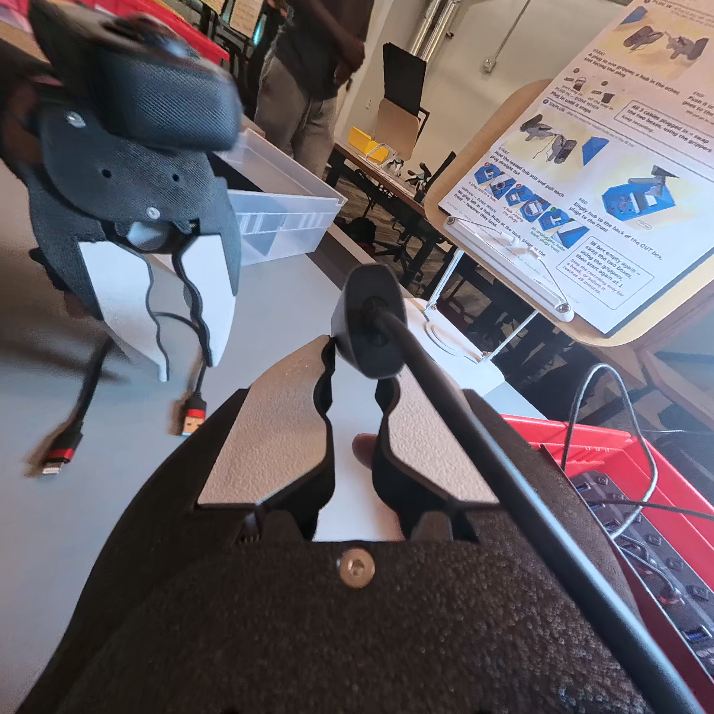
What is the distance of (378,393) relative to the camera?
10.7cm

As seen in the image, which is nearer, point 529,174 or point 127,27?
point 127,27

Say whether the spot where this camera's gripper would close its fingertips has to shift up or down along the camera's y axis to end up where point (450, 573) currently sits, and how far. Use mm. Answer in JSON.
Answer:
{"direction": "down", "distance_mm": 44}

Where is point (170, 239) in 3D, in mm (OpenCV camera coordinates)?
(-116, -73, 188)

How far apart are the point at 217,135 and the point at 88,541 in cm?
19.3

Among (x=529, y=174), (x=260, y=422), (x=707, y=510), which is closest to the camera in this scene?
(x=260, y=422)

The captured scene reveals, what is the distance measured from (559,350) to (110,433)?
1.461 metres

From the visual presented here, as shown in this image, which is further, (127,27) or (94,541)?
(94,541)

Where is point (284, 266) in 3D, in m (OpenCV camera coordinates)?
(-0.107, -0.135, 0.444)

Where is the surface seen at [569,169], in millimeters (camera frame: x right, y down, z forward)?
(272, -241, 384)

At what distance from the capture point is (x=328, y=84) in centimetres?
138.8

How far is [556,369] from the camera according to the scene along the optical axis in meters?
1.879

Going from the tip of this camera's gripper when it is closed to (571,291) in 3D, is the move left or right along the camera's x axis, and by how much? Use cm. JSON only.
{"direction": "right", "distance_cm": 26.5}

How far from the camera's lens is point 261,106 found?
1.399 metres

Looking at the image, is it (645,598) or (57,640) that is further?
(645,598)

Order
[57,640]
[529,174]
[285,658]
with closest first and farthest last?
[285,658] < [57,640] < [529,174]

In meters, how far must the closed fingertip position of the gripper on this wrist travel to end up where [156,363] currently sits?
0.136

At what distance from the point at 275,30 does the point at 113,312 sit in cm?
366.8

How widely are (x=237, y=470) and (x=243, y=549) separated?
0.020 metres

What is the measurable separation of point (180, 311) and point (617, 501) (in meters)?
0.446

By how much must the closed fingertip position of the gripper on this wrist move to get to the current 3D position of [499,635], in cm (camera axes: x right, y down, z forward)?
(2.1, 4.8, -10.2)

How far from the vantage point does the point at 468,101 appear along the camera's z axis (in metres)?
4.015

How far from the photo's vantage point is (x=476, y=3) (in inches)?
147.46

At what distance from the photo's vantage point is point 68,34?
0.085 meters

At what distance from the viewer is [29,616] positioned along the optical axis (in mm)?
125

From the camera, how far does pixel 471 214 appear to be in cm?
42.8

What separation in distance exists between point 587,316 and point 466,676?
1.392 feet
